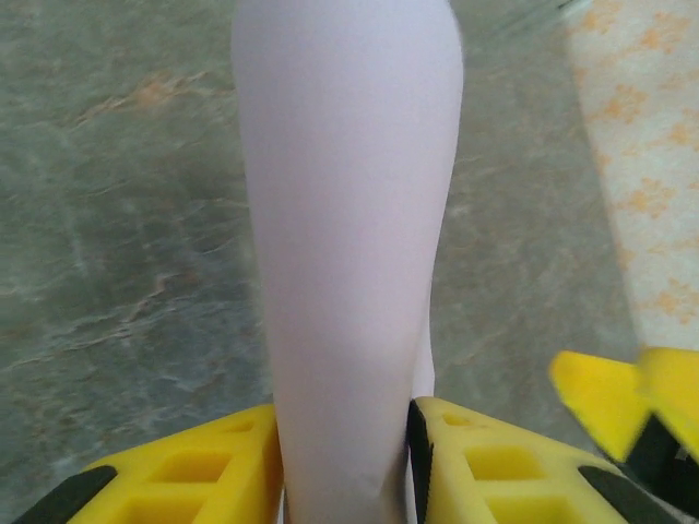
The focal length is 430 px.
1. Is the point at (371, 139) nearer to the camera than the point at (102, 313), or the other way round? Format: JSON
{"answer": "point at (371, 139)"}
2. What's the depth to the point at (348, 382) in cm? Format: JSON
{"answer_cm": 6.9}
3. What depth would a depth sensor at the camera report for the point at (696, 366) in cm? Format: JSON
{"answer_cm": 14.5}
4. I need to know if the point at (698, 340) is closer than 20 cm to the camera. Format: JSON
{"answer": false}
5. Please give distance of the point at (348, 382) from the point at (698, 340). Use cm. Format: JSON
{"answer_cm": 66.1}
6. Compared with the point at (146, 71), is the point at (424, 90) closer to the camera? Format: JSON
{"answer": true}
